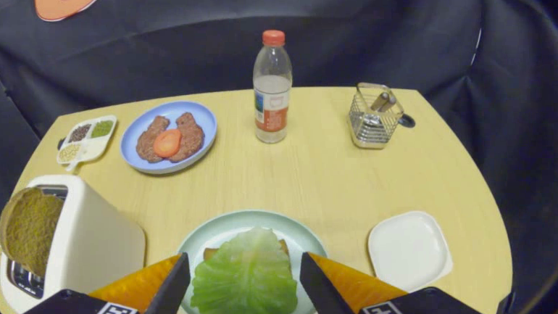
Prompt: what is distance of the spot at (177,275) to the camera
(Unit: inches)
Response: Roughly 4.2 in.

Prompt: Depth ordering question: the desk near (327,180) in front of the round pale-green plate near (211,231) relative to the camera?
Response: No.

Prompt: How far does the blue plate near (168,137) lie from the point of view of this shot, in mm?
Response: I'd say 413 mm.

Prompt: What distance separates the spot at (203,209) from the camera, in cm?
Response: It's roughly 34.0 cm from the lens.

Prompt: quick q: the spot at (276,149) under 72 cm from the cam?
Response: Yes.

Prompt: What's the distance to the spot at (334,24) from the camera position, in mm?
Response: 545 mm or so.

